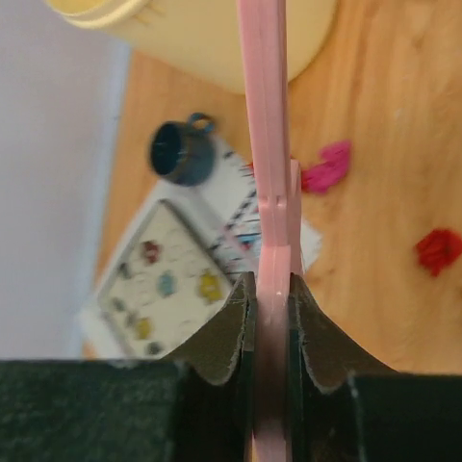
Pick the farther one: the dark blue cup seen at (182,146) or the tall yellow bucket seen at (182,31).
the dark blue cup
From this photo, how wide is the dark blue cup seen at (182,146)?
3.5 inches
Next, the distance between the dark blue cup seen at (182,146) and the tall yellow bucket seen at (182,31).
8.4 inches
